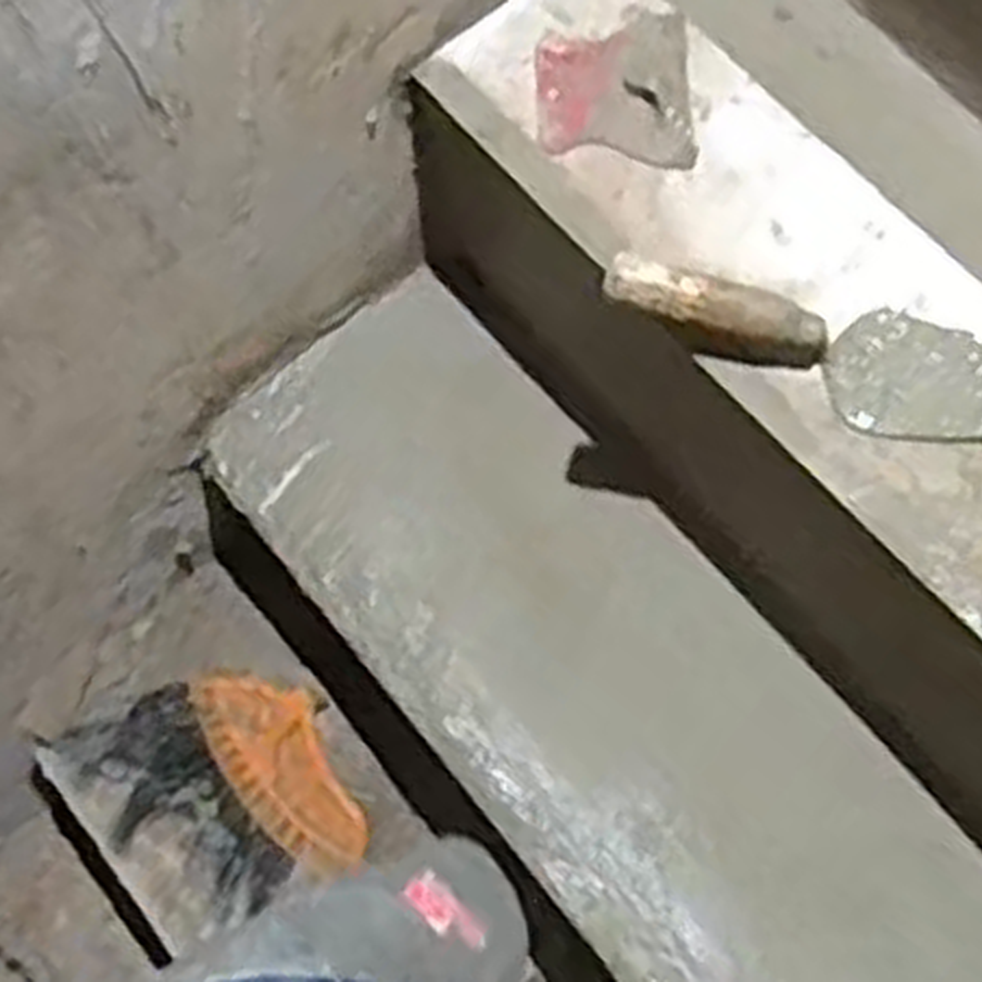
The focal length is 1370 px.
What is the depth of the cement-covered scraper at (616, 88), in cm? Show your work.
Edges: (535, 92), (690, 92)
Real span: about 10.9 cm
Apparent span = 690 - 535 = 155 px
Distance from the camera = focal length * real span / apparent span = 1370 * 10.9 / 155 = 96.3 cm
